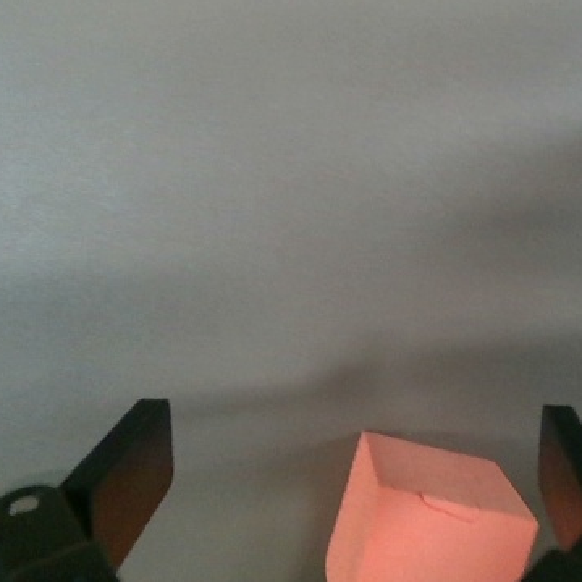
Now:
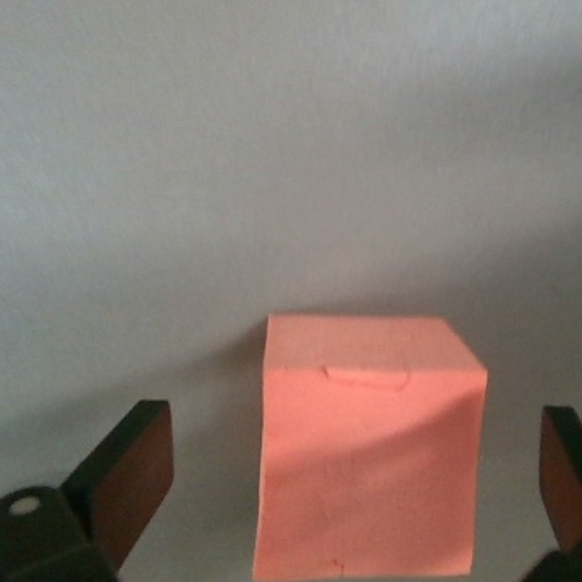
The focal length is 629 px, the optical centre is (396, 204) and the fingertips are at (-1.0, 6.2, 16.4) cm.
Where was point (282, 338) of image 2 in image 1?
[374, 455]
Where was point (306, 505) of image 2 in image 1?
out of view
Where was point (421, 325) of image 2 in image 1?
[481, 467]
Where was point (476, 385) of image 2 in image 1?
[528, 534]
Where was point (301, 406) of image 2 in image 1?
[394, 519]
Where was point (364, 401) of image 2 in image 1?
[445, 529]
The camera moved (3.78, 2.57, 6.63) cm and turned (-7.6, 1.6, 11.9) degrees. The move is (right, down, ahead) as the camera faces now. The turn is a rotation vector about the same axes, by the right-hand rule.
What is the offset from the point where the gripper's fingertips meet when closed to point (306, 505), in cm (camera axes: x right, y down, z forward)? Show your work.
Same point in image 1: out of view, so can't triangulate
Depth: about 16.1 cm
Right of the camera = (x - centre x) * depth / focal length = (306 - 396) * 16.1 / 629 = -2.3 cm
Down from the camera = (y - centre y) * depth / focal length = (505 - 204) * 16.1 / 629 = 7.7 cm
From the fingertips = (right, down, depth) - fingertips = (-2.3, 7.7, 16.1) - (-1.0, 6.2, 16.4) = (-1.3, 1.5, -0.3) cm
Is that point where the fingertips would close? maybe
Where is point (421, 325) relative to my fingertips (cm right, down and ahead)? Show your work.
Same point in image 1: (481, 467)
Lens distortion: small
With the camera's turn undone = (481, 467) rotated by (7.6, -1.6, -11.9) degrees = (502, 353)
Shift in x = 502 - 421 = 81 px
Pixels from centre = 502 - 396 = 106 px
Depth = (focal length * move right - pixels from centre * move ahead) / shift = (629 * 3.78 - 106 * 6.63) / 81 = (2377.62 - 702.78) / 81 = 1674.84 / 81 = 20.7 cm
Right of the camera = (x - centre x) * depth / focal length = (421 - 396) * 20.7 / 629 = 0.8 cm
Down from the camera = (y - centre y) * depth / focal length = (325 - 204) * 20.7 / 629 = 4.0 cm
From the fingertips = (right, down, depth) - fingertips = (0.8, 4.0, 20.7) - (-1.0, 6.2, 16.4) = (1.8, -2.2, 4.3) cm
Is that point where the fingertips would close? no
